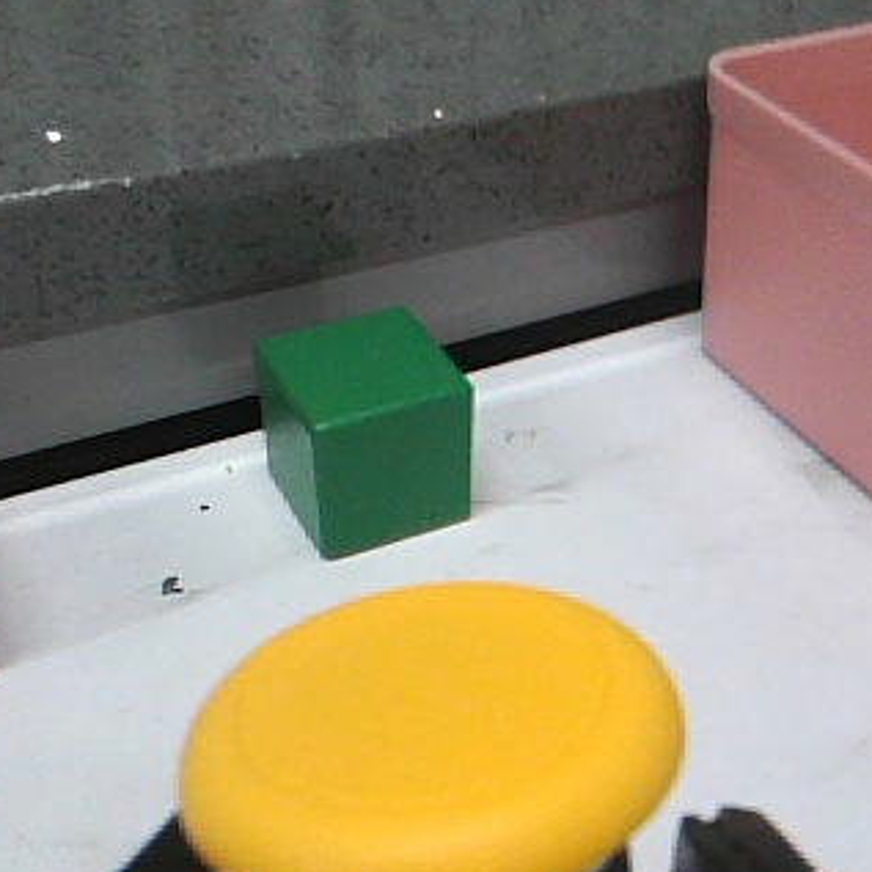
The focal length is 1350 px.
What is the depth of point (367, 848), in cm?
8.9
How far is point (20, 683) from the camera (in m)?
0.357
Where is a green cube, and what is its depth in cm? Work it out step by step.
Location: (367, 405)
Opposite edges: (346, 321), (396, 538)
Size in the image = sqrt((396 - 346)^2 + (538 - 321)^2) = 223 px
True size: about 6.5 cm
Distance from the camera = focal length * true size / size in the image = 1350 * 6.5 / 223 = 39.3 cm
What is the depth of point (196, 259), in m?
0.391
